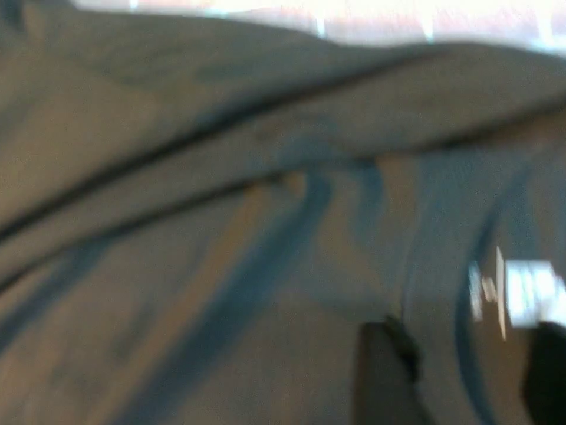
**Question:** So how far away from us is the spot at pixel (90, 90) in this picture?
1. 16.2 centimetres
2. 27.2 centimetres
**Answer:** 2.

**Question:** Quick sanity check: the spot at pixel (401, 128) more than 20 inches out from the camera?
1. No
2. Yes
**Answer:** 1.

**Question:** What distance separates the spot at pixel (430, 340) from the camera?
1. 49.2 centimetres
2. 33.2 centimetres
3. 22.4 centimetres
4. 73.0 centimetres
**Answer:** 3.

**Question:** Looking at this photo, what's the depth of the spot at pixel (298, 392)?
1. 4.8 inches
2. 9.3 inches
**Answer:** 2.

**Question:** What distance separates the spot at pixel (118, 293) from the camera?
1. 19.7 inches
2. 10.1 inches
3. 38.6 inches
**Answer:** 2.

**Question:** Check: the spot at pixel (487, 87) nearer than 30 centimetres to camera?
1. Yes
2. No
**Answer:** 1.

